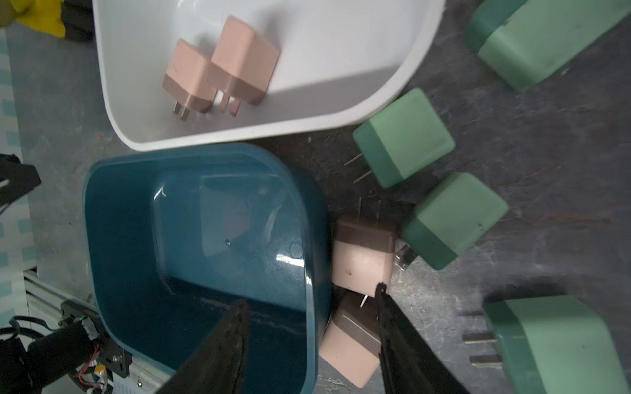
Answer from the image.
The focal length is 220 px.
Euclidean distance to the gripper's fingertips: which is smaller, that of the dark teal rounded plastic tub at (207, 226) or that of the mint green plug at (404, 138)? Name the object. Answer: The mint green plug.
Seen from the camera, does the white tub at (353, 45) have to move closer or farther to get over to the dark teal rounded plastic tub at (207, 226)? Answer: Farther.
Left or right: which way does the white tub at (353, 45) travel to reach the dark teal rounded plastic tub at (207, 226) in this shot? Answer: Left.
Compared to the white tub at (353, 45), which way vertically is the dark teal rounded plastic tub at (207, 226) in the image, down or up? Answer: Down.
